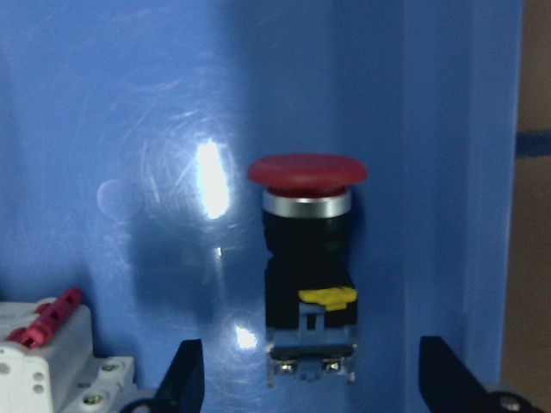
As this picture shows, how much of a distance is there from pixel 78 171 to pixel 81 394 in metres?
0.08

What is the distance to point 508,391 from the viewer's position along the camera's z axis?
0.346ft

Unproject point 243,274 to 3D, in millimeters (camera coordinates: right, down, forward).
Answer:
(-14, 26, 160)

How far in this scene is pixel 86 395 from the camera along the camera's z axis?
143 millimetres

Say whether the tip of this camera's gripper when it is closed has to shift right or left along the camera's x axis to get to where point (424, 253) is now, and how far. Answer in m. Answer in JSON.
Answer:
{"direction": "right", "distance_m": 0.043}

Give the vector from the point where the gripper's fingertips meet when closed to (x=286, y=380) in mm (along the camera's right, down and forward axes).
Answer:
(-9, 17, 12)

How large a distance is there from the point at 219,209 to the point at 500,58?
4.12 inches

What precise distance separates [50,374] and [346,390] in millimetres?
117

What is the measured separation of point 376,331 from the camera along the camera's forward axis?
168mm

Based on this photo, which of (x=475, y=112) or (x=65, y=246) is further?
(x=65, y=246)

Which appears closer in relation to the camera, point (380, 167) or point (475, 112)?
point (475, 112)

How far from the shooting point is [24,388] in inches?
5.08

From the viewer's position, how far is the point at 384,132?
0.484ft

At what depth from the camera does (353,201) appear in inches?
6.08

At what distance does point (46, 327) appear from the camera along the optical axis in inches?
5.18

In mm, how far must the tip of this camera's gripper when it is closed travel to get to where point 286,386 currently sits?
26

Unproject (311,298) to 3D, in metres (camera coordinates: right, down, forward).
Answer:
(0.010, 0.028, 0.124)

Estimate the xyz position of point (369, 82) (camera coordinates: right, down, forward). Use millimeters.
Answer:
(33, -45, 143)

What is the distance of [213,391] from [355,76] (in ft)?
0.37

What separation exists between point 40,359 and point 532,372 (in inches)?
7.97

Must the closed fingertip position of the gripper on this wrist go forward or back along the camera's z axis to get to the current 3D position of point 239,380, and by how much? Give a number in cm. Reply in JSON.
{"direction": "back", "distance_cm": 4.1}

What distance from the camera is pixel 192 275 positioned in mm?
159

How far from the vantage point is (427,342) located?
13.5cm

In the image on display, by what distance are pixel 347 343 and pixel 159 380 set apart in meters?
0.09

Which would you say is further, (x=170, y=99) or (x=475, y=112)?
(x=170, y=99)
